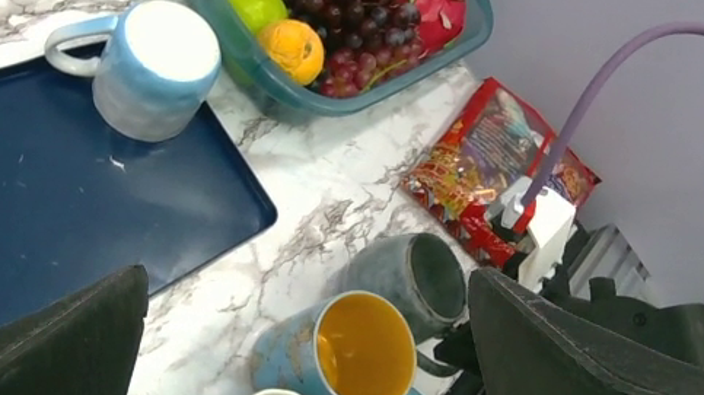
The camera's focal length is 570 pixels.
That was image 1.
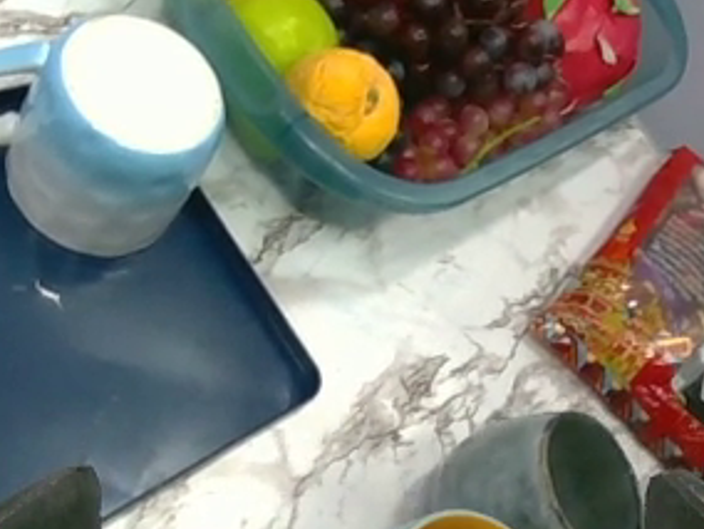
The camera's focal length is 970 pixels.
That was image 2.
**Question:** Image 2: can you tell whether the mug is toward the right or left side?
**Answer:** Left.

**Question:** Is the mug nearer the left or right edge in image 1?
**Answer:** Left.

